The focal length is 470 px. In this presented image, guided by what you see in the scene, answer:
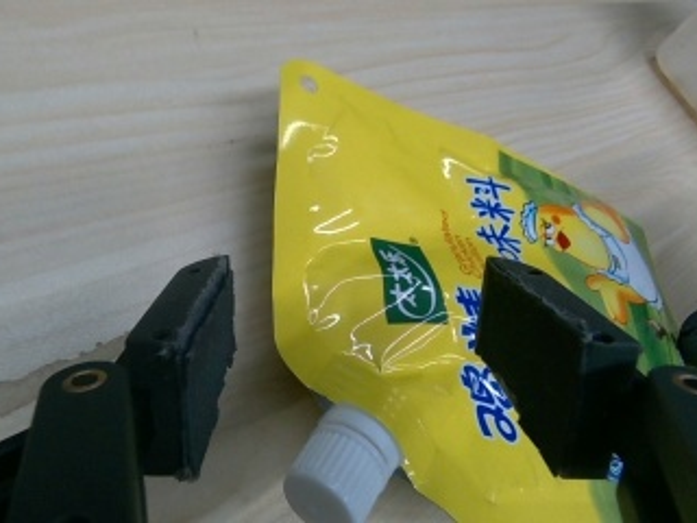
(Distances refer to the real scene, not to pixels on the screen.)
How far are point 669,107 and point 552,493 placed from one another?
32.2 centimetres

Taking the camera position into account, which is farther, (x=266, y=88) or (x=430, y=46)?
(x=430, y=46)

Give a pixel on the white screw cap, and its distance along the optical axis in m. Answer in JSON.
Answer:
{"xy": [340, 476], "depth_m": 0.106}

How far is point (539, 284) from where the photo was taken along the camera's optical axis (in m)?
0.09

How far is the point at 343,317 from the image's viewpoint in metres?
0.14

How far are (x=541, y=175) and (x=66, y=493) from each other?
0.21 meters

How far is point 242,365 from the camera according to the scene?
0.14 meters

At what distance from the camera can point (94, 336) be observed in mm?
126

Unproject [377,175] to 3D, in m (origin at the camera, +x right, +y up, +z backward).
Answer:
(0.010, 0.030, -0.164)

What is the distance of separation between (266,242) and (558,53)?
0.840 ft

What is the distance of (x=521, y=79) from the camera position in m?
0.28

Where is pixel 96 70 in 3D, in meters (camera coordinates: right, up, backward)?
(-0.089, 0.067, -0.161)

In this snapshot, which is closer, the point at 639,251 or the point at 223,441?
the point at 223,441

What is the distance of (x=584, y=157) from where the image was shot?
273 millimetres

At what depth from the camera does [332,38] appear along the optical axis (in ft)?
0.73

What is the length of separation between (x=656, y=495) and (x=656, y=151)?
30.8cm

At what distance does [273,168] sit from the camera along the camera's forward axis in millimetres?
176

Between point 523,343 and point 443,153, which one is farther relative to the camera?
point 443,153
